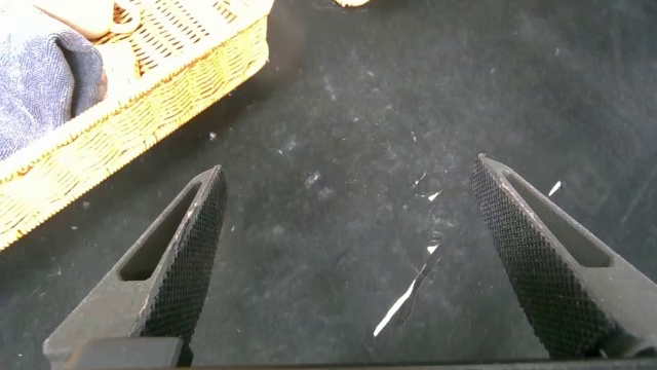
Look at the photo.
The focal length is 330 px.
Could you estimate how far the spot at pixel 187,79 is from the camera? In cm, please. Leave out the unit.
23.5
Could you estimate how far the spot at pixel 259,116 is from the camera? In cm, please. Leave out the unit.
28.6
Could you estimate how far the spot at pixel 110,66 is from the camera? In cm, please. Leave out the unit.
24.2
